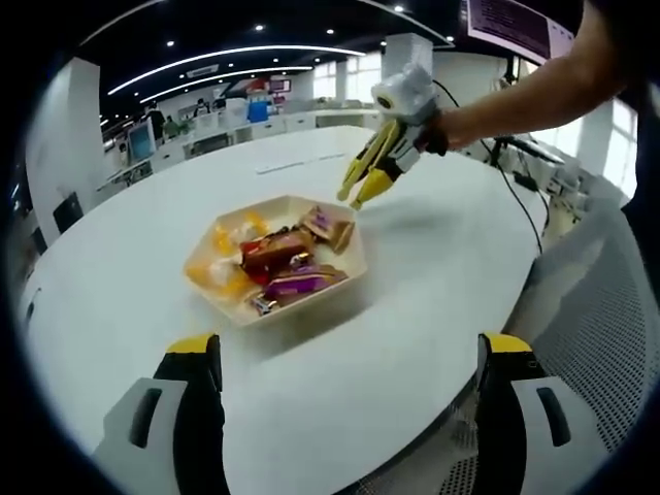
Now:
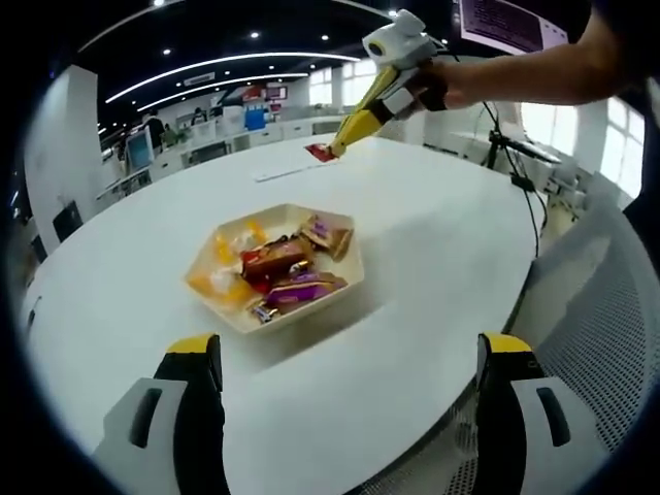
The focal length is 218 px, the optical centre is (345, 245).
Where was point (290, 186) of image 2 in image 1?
[292, 178]
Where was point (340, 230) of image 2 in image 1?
[342, 222]
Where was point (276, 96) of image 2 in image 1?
[280, 89]
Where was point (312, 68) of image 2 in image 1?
[317, 62]
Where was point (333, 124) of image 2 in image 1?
[337, 117]
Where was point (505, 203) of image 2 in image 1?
[508, 202]
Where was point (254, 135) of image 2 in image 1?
[256, 127]
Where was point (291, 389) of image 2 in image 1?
[289, 382]
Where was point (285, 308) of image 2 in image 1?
[284, 300]
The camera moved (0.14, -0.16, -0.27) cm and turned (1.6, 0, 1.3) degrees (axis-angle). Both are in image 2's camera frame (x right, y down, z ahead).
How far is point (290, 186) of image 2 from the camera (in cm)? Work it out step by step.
Match in image 1: (292, 178)
Lens distortion: small
With the camera's turn undone = (292, 178) rotated by (-1.6, 0, -1.3) degrees = (291, 186)
Disparity in x = 291 − 290 = 1 px, too small to triangulate
Depth ≈ 48.9 cm
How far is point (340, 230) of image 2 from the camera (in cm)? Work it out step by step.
Match in image 1: (342, 222)
Lens distortion: small
With the camera's turn undone = (342, 222) rotated by (-1.6, 0, -1.3) degrees = (342, 228)
Disparity in x = 342 − 340 = 2 px, too small to triangulate
Depth ≈ 27.3 cm
